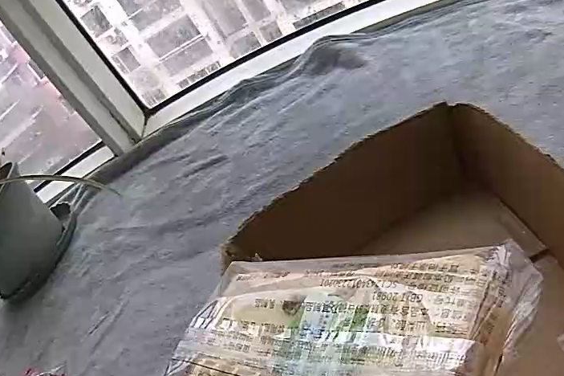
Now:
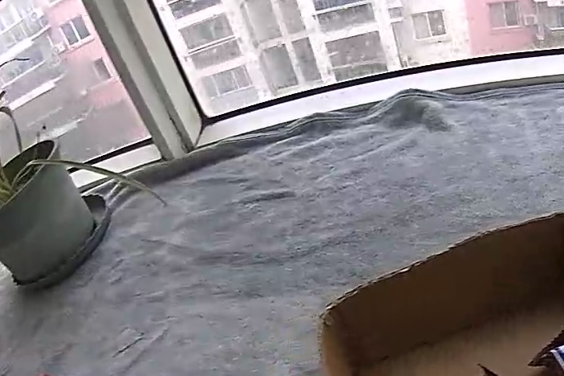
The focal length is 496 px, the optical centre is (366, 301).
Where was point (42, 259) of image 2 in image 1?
[18, 271]
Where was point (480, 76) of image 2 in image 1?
[398, 8]
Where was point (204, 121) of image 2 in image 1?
[147, 113]
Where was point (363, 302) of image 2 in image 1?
[262, 226]
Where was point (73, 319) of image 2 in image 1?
[52, 316]
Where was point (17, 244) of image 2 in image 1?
out of view
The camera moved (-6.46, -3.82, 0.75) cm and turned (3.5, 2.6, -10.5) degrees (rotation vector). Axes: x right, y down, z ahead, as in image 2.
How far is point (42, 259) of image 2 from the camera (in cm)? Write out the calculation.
Match in image 1: (18, 271)
Lens distortion: too large to triangulate
Estimated depth ≈ 46.0 cm
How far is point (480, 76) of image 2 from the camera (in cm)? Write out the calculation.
Match in image 1: (398, 8)
Lens distortion: too large to triangulate
Estimated depth ≈ 51.0 cm
